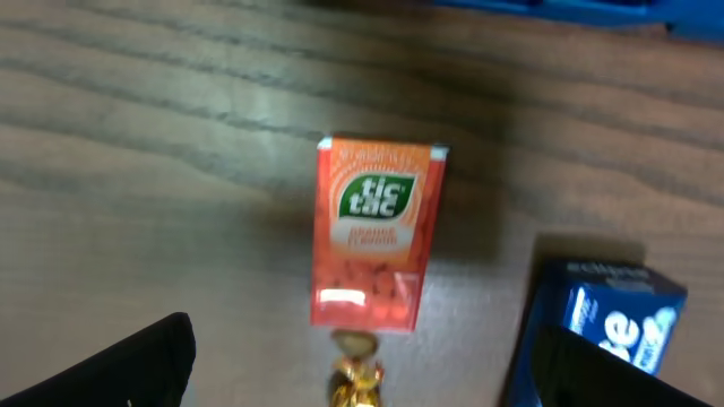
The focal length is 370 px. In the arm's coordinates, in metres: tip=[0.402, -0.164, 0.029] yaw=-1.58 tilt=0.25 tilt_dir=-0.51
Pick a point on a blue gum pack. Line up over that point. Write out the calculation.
Blue gum pack: pixel (598, 311)
Going straight down, the gripper lands at: (350, 289)
Offset right in the picture ≈ 0.078 m
Offset up in the picture ≈ -0.002 m
Picture right, in the arm's axes = (cos(yaw), sin(yaw)) = (cos(-1.58), sin(-1.58)) = (-0.009, -1.000)
Picture up, in the arm's axes = (-sin(yaw), cos(yaw)) = (1.000, -0.009)
Move = offset right × picture right + offset up × picture up = 0.078 × (-0.009, -1.000) + (-0.002) × (1.000, -0.009) = (-0.003, -0.078) m
New position = tip + move = (0.402, -0.164) + (-0.003, -0.078) = (0.399, -0.242) m
Length of the move = √((-0.003)² + (-0.078)²) = 0.078 m
Lined up before the move (within 0.02 m)? 0.078 ≥ 0.02, so no
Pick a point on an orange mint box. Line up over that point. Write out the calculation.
Orange mint box: pixel (377, 231)
Going straight down, the gripper lands at: (350, 289)
Offset right in the picture ≈ 0.009 m
Offset up in the picture ≈ 0.022 m
Picture right, in the arm's axes = (cos(yaw), sin(yaw)) = (cos(-1.58), sin(-1.58)) = (-0.009, -1.000)
Picture up, in the arm's axes = (-sin(yaw), cos(yaw)) = (1.000, -0.009)
Move = offset right × picture right + offset up × picture up = 0.009 × (-0.009, -1.000) + 0.022 × (1.000, -0.009) = (0.022, -0.009) m
New position = tip + move = (0.402, -0.164) + (0.022, -0.009) = (0.424, -0.173) m
Length of the move = √(0.022² + (-0.009)²) = 0.024 m
Lined up before the move (within 0.02 m)? 0.024 ≥ 0.02, so no
